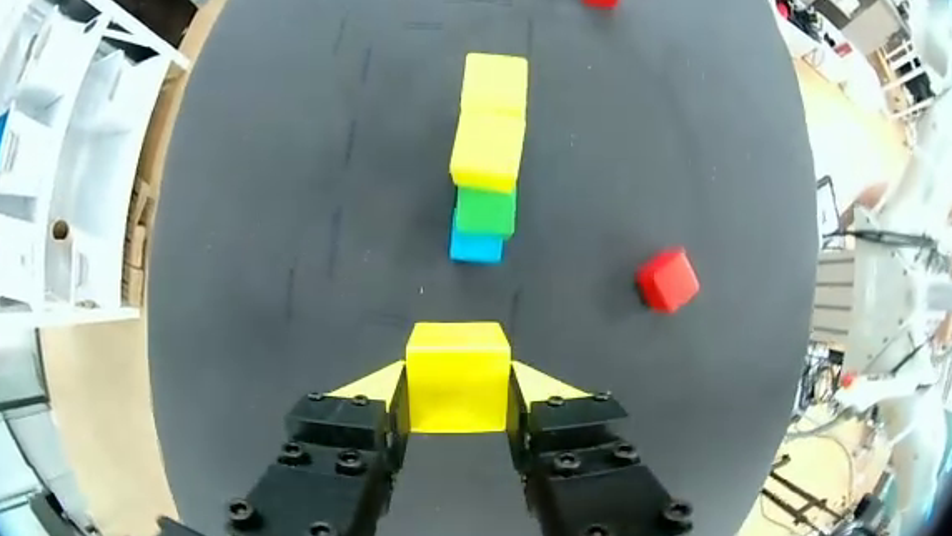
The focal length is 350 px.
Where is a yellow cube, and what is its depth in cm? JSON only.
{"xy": [495, 77], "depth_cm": 15.5}
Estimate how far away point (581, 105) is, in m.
0.242
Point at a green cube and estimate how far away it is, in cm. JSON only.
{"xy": [483, 210], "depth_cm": 17.9}
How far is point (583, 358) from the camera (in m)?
0.225
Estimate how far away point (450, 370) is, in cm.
10.0
